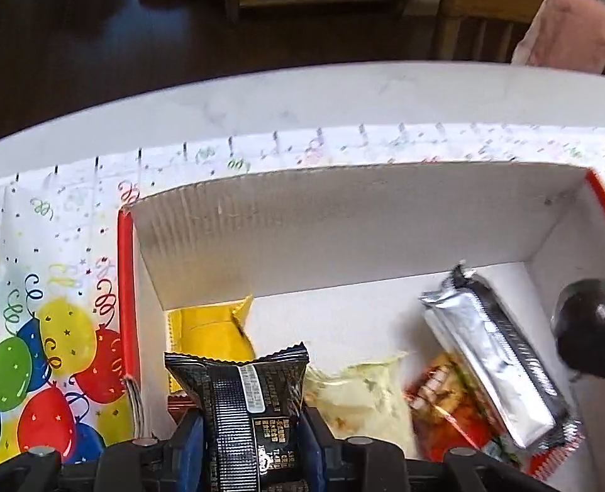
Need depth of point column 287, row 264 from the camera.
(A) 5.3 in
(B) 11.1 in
B
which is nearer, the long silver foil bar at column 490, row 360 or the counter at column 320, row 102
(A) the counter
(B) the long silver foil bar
B
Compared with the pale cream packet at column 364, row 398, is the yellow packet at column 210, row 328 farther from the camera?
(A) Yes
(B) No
A
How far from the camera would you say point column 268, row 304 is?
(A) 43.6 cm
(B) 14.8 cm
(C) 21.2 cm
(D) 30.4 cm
D
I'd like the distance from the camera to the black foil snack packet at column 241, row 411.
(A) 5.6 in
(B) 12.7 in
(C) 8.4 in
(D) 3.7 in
A
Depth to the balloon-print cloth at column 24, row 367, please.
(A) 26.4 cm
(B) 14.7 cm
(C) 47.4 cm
A
